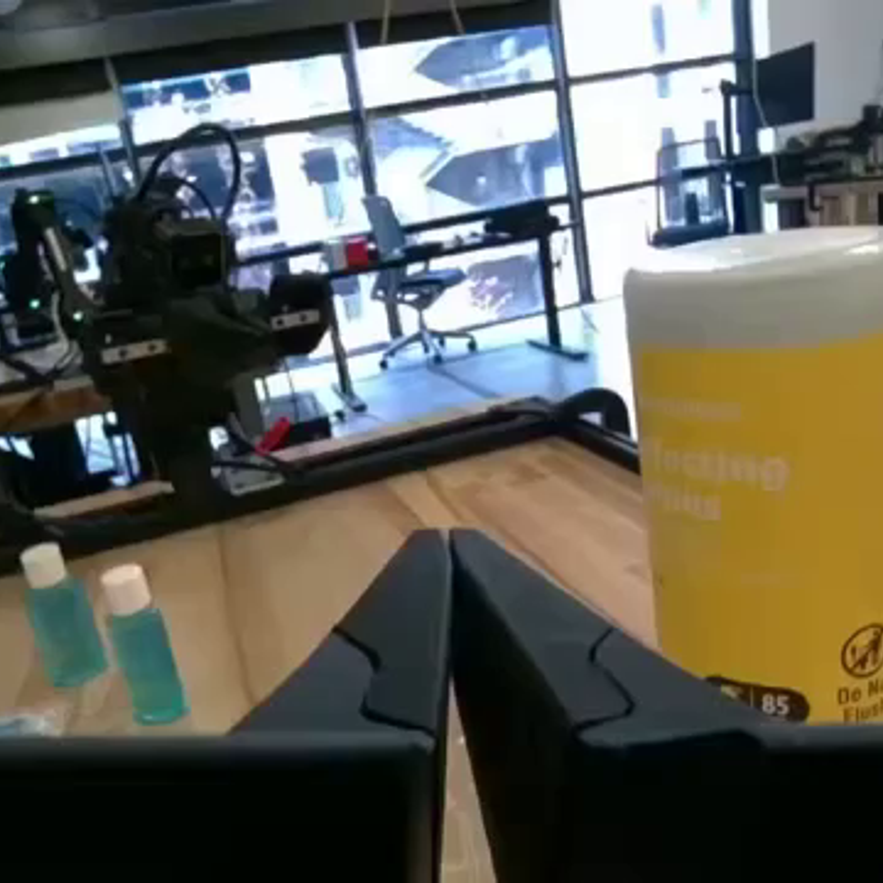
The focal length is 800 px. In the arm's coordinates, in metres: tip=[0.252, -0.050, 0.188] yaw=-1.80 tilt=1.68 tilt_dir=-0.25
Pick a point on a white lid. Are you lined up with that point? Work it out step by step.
White lid: at (128, 599)
Where the gripper would land if lowered vertically: below the picture
Gap right in the picture ≈ -0.173 m
Gap up in the picture ≈ 0.287 m
Picture right, in the arm's axes = (cos(yaw), sin(yaw)) = (cos(-1.80), sin(-1.80)) = (-0.227, -0.974)
Picture up, in the arm's axes = (-sin(yaw), cos(yaw)) = (0.974, -0.227)
Move = gap right × picture right + gap up × picture up = -0.173 × (-0.227, -0.974) + 0.287 × (0.974, -0.227) = (0.319, 0.103) m
New position = tip + move = (0.252, -0.050) + (0.319, 0.103) = (0.571, 0.053) m
Distance to move = √(0.319² + 0.103²) = 0.335 m
Lined up (within 0.02 m)? 0.335 ≥ 0.02, so no
